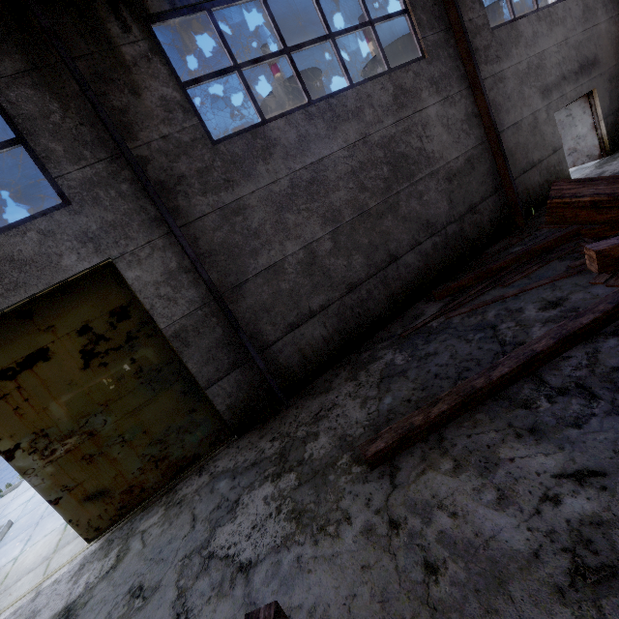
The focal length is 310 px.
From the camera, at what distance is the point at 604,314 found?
3.88 meters

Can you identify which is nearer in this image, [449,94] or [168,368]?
[168,368]

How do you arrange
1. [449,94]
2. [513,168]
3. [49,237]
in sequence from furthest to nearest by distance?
[513,168] → [449,94] → [49,237]

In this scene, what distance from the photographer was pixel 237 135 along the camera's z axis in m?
5.64

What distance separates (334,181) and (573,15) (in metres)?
9.81

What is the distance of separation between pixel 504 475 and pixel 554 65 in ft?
38.4

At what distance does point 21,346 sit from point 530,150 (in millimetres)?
12419

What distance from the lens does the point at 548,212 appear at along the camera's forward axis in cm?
217

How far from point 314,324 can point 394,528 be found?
391cm

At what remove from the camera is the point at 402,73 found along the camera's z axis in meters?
6.90

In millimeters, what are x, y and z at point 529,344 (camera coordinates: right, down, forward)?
(2852, 458, 4012)

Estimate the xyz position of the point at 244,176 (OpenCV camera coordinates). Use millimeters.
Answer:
(-1196, -2437, 5672)

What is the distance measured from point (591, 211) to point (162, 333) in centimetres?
574

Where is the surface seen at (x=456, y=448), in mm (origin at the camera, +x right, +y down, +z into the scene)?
(1641, 1555, 3467)

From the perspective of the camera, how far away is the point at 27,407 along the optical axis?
4797mm

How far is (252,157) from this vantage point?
571cm

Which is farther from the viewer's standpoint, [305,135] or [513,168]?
[513,168]

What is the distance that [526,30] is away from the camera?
8.38m

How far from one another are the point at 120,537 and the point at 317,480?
11.9 ft

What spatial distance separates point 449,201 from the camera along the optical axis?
7.65 metres

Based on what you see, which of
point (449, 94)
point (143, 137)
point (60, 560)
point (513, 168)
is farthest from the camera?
point (513, 168)

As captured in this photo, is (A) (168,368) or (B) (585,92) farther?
(B) (585,92)

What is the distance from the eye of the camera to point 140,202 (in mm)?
5047
